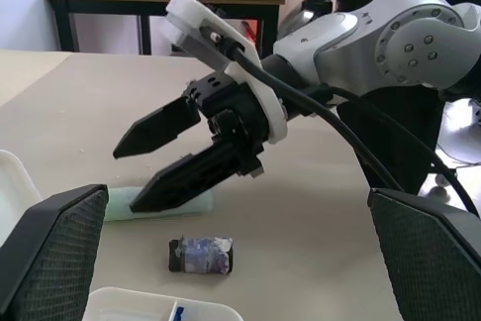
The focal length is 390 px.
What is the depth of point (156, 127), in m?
0.292
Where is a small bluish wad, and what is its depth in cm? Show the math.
Position in the image: (192, 255)
Endpoints: (169, 255), (233, 255)
Apparent size = 233 - 169 = 64 px
Actual size ≈ 4.0 cm
Distance from the camera = focal length · actual size / apparent size = 390 · 4.0 / 64 = 24.4 cm
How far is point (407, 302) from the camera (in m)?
0.084
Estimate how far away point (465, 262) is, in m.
0.065
